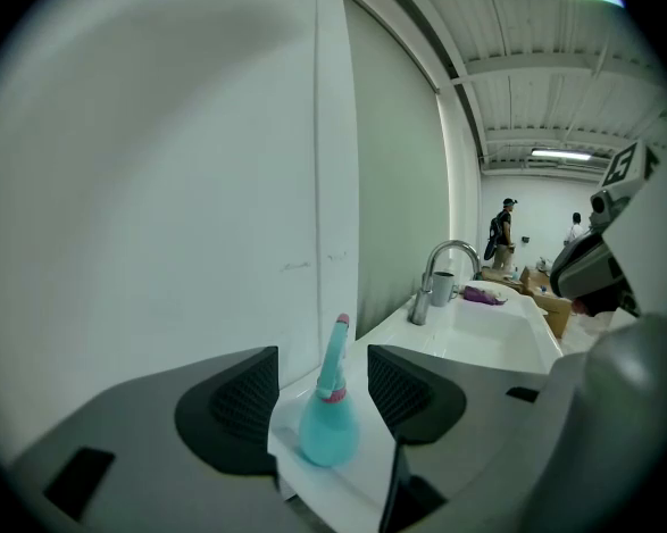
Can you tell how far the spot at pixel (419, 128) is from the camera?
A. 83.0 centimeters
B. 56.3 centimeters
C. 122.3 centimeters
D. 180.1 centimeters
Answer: A. 83.0 centimeters
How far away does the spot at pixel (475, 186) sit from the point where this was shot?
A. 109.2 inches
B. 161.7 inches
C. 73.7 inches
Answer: C. 73.7 inches
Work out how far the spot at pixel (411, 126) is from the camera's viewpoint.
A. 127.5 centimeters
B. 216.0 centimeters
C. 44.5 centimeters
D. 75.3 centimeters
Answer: D. 75.3 centimeters
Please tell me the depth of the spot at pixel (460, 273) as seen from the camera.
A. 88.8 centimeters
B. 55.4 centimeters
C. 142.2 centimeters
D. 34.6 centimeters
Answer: C. 142.2 centimeters
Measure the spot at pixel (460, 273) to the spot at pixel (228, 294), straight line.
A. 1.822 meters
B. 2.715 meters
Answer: A. 1.822 meters
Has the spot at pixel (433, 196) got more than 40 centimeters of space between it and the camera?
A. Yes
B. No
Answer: A. Yes
